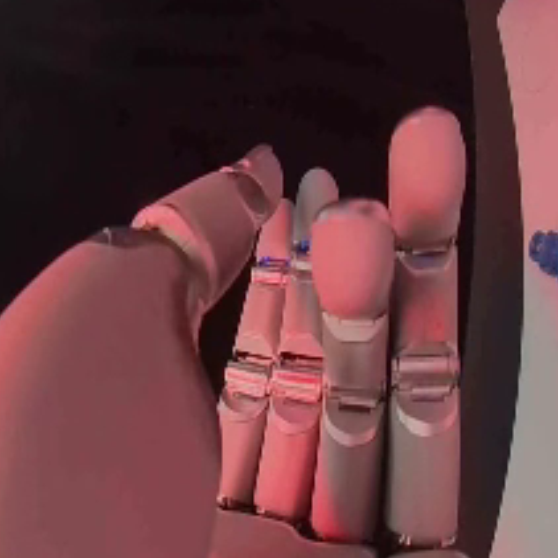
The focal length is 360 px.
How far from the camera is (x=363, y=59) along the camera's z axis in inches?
23.55

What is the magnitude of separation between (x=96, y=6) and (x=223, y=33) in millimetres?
363

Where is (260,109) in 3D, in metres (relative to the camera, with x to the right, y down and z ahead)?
(-0.025, -0.230, 0.595)

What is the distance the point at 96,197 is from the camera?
23.36 inches

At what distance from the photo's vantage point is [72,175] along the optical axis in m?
0.61

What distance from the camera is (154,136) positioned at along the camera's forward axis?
1.984 ft

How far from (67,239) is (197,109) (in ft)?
1.01

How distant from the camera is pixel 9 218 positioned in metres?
0.61

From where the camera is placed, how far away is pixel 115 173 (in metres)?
0.60

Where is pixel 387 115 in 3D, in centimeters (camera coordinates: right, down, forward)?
(18.5, -21.3, 57.4)

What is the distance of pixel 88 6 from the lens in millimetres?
709

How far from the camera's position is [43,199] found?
1.994 feet

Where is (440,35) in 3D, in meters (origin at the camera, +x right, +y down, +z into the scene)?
(0.313, -0.351, 0.595)

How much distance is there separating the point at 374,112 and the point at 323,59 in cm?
12.0

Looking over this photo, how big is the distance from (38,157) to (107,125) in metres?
0.18

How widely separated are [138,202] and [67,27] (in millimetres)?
492

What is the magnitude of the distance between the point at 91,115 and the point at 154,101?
145 millimetres

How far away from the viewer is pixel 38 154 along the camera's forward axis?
0.63 m
